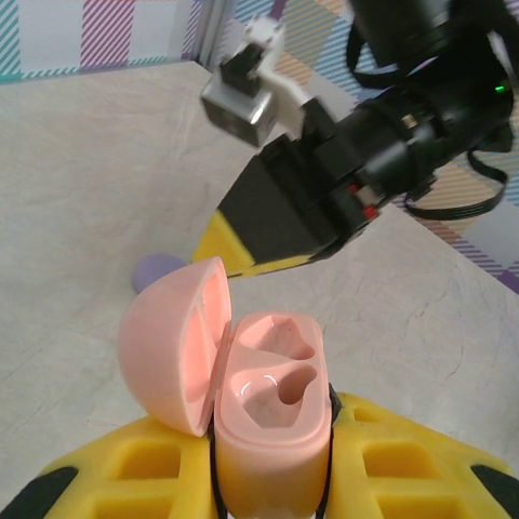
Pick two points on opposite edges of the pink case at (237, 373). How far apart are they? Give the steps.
Real span ≈ 4.4 cm
Edges: (159, 280), (325, 478)
Span in the image = √((325 − 159)² + (478 − 280)²) = 258 px
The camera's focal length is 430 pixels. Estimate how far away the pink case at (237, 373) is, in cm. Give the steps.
Distance from the camera = focal length × real span ÷ span in the image = 430 × 4.4 ÷ 258 = 7.3 cm
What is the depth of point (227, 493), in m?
0.068
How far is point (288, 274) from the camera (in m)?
0.447
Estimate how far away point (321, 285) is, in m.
0.455
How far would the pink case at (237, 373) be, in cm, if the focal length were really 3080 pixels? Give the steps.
Distance from the camera = focal length × real span ÷ span in the image = 3080 × 4.4 ÷ 258 = 52.5 cm
